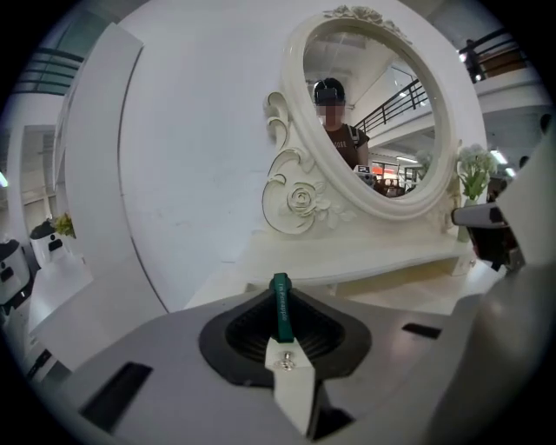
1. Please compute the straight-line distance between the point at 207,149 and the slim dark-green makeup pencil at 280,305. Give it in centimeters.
36.4 centimeters
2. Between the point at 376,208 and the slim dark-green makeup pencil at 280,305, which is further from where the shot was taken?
The point at 376,208
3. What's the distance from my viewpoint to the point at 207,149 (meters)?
0.282 meters
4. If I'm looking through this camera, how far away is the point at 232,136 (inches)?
10.6 inches
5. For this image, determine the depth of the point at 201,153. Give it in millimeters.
286 millimeters
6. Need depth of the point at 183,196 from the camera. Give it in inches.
12.9 inches
